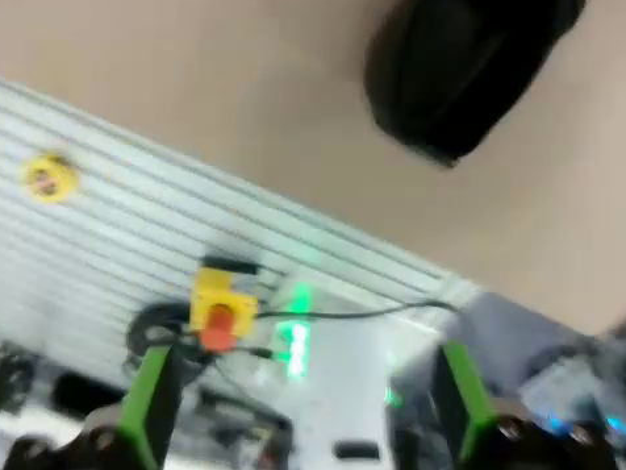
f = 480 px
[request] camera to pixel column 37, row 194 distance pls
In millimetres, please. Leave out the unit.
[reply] 495
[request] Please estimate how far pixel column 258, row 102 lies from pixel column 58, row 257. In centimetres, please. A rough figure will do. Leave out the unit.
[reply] 45
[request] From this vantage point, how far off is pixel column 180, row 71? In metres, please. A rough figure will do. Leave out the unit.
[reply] 0.29
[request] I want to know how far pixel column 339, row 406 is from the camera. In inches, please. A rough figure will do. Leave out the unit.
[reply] 21
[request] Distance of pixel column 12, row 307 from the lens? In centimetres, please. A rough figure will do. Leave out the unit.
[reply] 67
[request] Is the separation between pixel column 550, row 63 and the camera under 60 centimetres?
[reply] Yes
